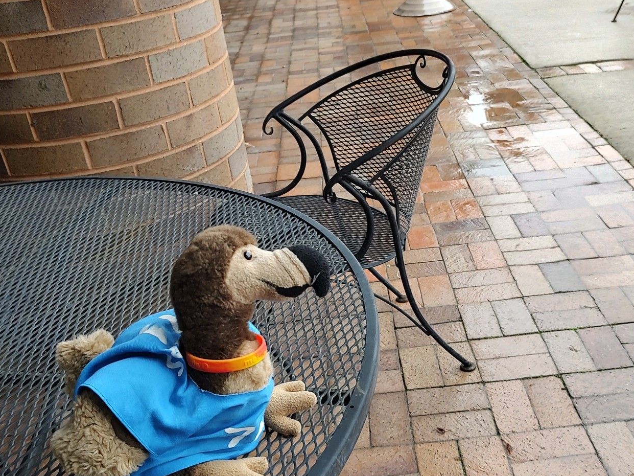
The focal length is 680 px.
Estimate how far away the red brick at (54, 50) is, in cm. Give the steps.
Endpoints: (12, 56), (99, 44)
Actual size ≈ 27.3 cm
Size in the image = √((99 - 12)² + (56 - 44)²) = 88 px
Distance = focal length × actual size / size in the image = 680 × 27.3 / 88 = 211.0 cm
